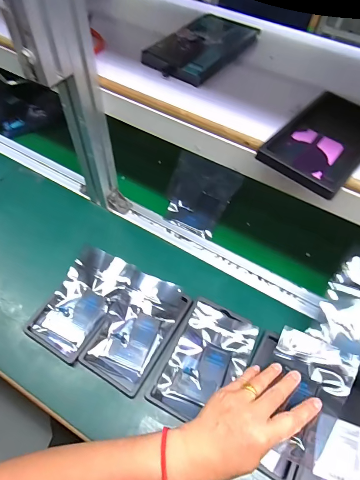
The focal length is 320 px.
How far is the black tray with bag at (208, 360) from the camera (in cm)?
43.7
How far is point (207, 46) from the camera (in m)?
0.45
